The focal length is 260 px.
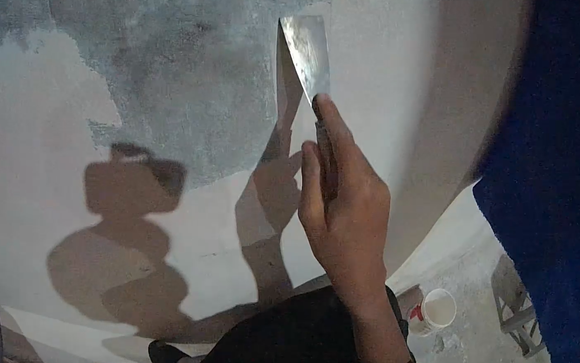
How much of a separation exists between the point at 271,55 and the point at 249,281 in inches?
14.49

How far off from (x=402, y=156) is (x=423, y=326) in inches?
37.01

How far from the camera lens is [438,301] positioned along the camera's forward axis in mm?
897

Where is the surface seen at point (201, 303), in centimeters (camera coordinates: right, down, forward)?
(-16.8, 23.2, 42.7)

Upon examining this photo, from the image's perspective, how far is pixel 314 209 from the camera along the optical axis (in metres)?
0.188

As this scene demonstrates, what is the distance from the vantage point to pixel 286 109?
0.235 metres

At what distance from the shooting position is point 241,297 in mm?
457

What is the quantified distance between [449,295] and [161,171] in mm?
1165

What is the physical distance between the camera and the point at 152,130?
19.5cm

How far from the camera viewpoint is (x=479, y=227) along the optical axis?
107.4 centimetres

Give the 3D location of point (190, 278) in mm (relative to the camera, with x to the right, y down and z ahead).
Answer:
(-156, 152, 360)

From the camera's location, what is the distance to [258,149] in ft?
0.825

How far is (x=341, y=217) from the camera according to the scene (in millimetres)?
174

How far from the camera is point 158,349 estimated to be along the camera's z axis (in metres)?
0.466

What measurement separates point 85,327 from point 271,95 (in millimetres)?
604

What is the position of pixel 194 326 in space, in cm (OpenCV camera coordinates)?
(-21.7, 32.9, 48.2)
